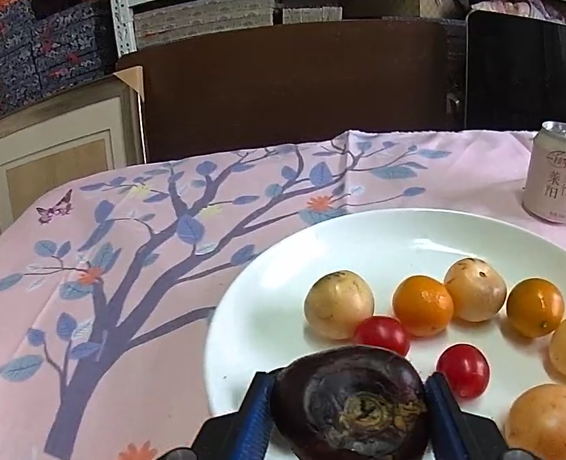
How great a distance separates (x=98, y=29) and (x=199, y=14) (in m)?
0.324

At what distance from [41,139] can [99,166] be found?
0.225m

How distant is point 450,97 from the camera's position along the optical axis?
3.307 ft

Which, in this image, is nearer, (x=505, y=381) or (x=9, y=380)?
(x=505, y=381)

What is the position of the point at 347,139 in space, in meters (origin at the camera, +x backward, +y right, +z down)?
(-0.519, 0.081, -0.120)

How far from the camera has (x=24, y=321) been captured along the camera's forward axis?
0.967 feet

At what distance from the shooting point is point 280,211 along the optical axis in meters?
0.383

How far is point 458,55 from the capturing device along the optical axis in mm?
954

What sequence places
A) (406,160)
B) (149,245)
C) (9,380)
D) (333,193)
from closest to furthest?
(9,380) → (149,245) → (333,193) → (406,160)

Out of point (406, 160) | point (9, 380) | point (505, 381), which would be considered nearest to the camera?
point (505, 381)

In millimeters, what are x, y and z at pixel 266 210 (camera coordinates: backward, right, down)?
(-388, -16, -18)

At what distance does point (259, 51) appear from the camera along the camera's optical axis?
993mm

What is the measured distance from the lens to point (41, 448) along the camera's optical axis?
0.629 feet

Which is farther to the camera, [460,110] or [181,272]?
[460,110]

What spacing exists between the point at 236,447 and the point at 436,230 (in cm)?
25.6

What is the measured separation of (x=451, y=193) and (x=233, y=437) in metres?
0.361

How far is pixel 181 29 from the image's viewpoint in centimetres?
101.4

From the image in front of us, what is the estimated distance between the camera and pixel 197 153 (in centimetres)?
109.0

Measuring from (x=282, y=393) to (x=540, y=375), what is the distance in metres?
0.172

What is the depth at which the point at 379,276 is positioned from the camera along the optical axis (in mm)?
277

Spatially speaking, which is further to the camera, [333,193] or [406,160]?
[406,160]

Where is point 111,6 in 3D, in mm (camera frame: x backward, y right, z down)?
(-939, -498, -631)

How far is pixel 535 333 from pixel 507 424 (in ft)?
0.237
